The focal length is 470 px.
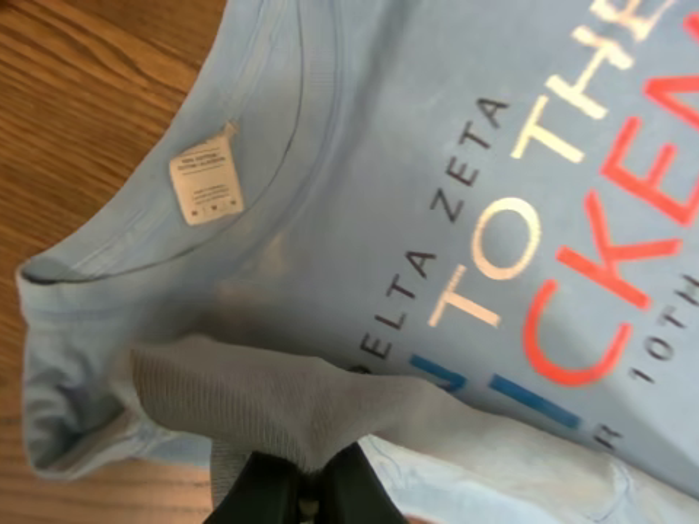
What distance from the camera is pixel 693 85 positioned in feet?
0.782

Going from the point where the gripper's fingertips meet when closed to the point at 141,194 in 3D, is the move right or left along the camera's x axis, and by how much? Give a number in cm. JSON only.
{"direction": "left", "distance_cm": 8.3}

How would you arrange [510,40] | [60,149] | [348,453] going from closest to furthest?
1. [348,453]
2. [60,149]
3. [510,40]

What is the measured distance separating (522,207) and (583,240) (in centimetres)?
3.7

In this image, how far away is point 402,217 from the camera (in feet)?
0.711

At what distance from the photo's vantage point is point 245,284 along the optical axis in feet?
0.691

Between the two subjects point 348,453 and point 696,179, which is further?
point 696,179

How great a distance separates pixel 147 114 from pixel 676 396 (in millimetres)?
298

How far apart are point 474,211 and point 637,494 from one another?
0.169m

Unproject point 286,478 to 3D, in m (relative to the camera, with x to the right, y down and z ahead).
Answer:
(-0.009, 0.030, 0.065)

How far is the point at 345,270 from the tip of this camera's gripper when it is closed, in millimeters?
125

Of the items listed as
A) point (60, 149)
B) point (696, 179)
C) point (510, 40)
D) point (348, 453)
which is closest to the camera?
point (348, 453)

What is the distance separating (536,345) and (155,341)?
182 millimetres

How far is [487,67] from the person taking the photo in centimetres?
21.9

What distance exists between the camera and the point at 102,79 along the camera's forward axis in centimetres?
19.3

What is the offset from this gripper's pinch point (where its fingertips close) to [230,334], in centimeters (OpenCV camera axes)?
(-4.6, -0.1, 11.8)

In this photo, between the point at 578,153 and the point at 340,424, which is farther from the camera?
the point at 578,153

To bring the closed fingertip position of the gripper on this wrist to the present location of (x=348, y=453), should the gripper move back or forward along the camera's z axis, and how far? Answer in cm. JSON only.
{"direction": "back", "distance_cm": 2.2}

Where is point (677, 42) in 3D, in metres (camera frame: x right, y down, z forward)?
(0.154, -0.103, 0.234)

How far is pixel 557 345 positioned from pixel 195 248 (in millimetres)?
181

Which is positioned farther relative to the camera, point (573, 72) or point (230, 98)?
point (573, 72)

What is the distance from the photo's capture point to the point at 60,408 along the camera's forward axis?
0.668 feet

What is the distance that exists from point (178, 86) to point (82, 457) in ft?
0.573

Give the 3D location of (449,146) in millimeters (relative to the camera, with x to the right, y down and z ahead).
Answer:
(45, -53, 220)

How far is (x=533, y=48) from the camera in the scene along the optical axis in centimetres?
22.2

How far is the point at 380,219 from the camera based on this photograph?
0.705 feet

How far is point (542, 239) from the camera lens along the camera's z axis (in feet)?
0.768
